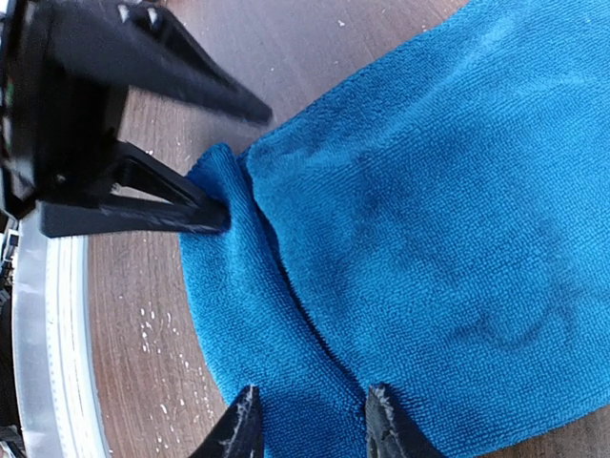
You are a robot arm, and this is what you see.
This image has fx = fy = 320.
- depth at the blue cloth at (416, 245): 9cm
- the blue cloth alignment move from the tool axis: 3cm to the right / 4cm up
